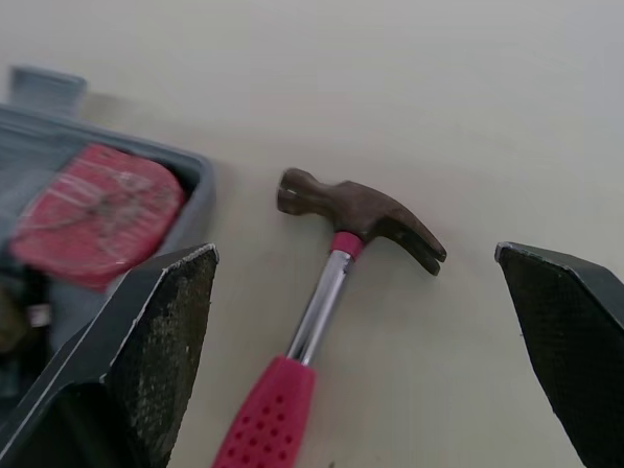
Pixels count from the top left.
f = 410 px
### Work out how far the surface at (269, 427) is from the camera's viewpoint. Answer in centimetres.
Approximately 12.4 cm.

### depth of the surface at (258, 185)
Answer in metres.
0.190 m.

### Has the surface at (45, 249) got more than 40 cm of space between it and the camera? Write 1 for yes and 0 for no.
0

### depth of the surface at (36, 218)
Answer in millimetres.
I'd say 158 mm.

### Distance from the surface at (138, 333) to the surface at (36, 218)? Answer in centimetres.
12.9 cm or so.

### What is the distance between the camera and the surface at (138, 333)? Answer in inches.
Its depth is about 2.4 in.

